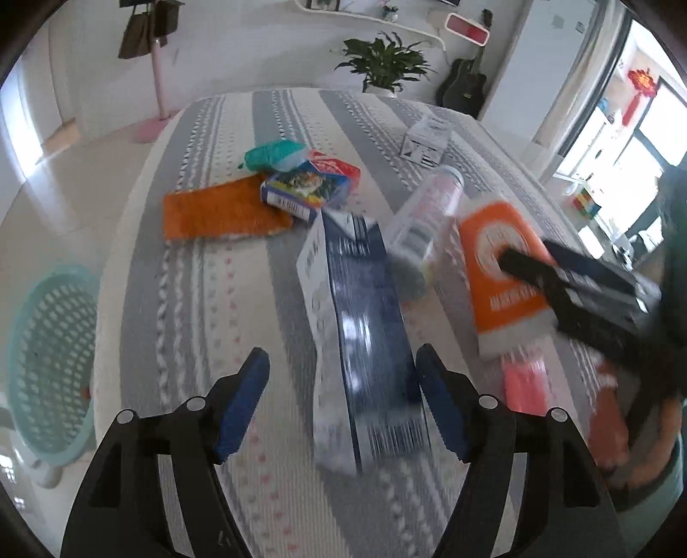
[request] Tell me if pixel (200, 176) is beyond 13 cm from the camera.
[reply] yes
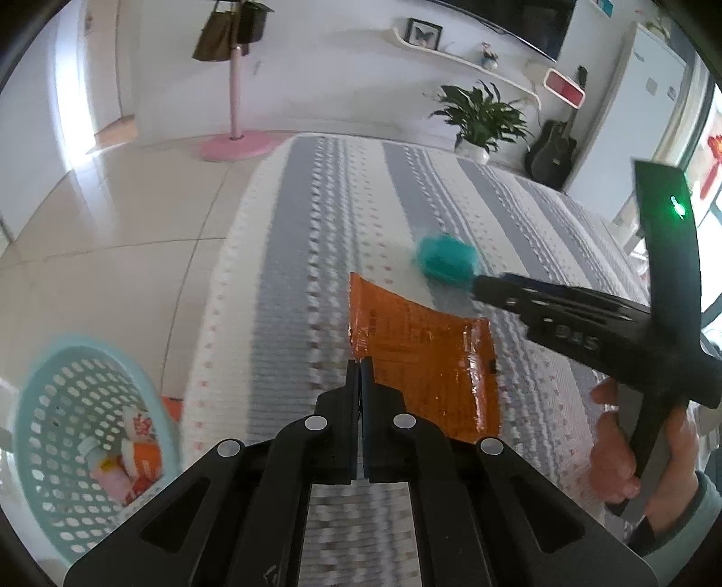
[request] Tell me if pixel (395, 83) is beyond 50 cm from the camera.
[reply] yes
